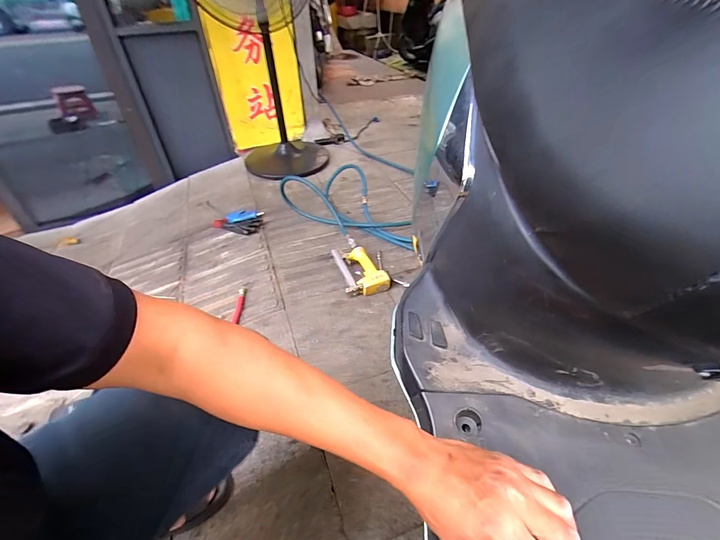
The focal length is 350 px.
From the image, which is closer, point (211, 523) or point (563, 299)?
point (563, 299)

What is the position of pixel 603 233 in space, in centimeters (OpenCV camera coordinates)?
(14.2, -2.1, 20.3)

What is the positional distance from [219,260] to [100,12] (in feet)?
3.627

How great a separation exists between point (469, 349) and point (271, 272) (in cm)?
79.2

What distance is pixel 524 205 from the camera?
26.1cm

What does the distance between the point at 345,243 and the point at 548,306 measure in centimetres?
90.0

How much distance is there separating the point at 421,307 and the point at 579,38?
0.311 metres

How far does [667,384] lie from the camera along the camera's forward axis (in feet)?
1.131

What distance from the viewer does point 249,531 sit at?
0.621 m

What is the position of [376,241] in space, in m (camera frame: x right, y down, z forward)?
(0.056, -0.097, 1.197)

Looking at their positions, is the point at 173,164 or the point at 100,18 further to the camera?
the point at 173,164

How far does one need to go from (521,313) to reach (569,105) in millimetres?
175

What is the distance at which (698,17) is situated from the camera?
169 mm

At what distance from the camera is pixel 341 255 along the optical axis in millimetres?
1079

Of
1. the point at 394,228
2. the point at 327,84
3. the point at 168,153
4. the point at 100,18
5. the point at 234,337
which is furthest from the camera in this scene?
the point at 327,84

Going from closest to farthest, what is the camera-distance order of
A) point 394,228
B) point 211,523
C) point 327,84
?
1. point 211,523
2. point 394,228
3. point 327,84

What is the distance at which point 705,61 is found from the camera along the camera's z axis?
0.541 feet

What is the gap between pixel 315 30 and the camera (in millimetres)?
2295

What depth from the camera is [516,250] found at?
11.20 inches

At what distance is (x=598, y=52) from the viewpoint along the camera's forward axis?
0.207 metres

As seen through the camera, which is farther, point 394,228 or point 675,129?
point 394,228

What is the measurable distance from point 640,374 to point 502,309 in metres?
0.145

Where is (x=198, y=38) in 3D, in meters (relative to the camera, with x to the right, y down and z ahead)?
(-0.660, -0.946, 1.425)
